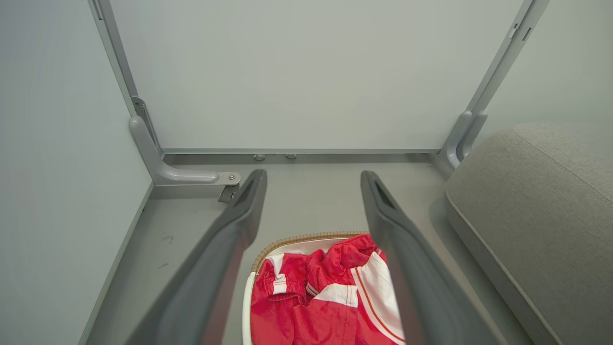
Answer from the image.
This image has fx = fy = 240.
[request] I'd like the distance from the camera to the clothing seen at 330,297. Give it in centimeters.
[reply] Around 34.9 cm.
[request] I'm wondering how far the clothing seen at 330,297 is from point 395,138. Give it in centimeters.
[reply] It's about 58.3 cm.
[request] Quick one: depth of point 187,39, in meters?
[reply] Estimated at 0.499 m.
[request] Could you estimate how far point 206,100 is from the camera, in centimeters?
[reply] Close to 59.6 cm.
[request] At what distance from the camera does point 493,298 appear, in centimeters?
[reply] Estimated at 51.7 cm.
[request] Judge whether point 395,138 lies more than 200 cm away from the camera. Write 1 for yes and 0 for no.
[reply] 0
